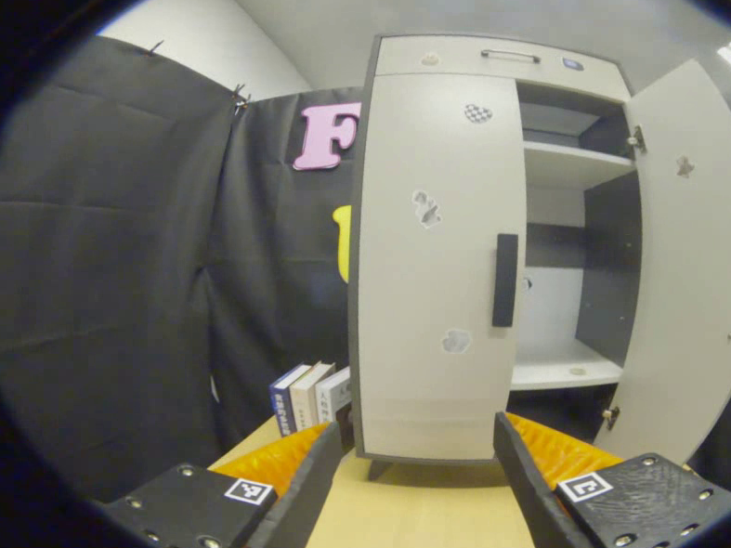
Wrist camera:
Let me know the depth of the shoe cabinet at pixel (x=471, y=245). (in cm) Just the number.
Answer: 43
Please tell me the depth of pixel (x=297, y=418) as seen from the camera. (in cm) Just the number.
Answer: 60
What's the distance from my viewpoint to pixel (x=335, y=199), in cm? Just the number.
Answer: 106
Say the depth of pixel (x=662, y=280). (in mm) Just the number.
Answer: 303
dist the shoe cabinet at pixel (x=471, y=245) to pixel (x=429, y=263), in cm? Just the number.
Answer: 7
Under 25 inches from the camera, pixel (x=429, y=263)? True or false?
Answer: true
